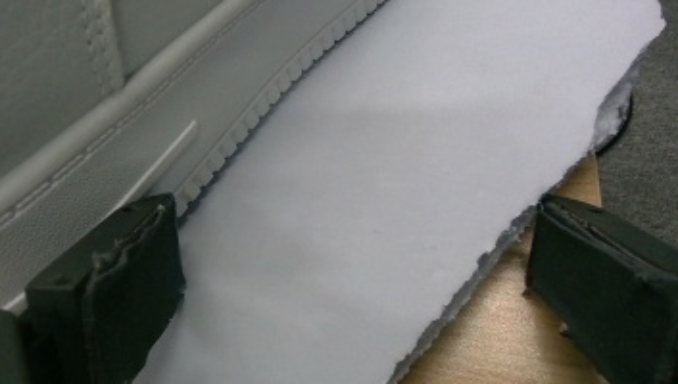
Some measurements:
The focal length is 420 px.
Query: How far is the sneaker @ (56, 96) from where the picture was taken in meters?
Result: 0.070
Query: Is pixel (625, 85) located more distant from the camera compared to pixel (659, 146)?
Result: No
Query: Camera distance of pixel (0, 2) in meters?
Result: 0.058
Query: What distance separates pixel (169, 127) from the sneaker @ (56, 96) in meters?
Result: 0.025
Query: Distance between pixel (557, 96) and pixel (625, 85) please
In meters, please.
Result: 0.018
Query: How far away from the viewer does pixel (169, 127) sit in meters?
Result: 0.092
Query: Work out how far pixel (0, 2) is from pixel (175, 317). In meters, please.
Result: 0.063
